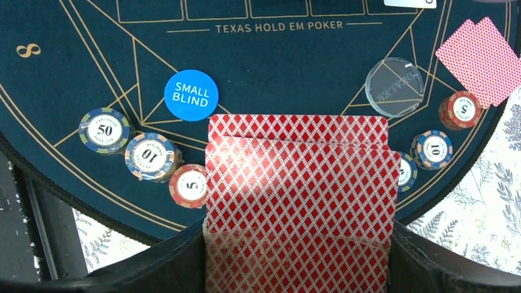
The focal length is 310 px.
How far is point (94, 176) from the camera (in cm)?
28.2
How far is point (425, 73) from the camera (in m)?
0.343
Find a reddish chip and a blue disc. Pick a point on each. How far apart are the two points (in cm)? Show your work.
Reddish chip: pixel (190, 177), depth ≈ 28.2 cm
Blue disc: pixel (190, 92), depth ≈ 29.7 cm
Offset across the image ≈ 8.1 cm
Depth offset = 29.7 − 28.2 = 1.5 cm
Total distance = √(offset across the image² + depth offset²) = √(8.1² + 1.5²) = 8.2 cm
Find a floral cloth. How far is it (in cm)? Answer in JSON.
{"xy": [514, 219], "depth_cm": 35.8}
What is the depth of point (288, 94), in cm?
31.8
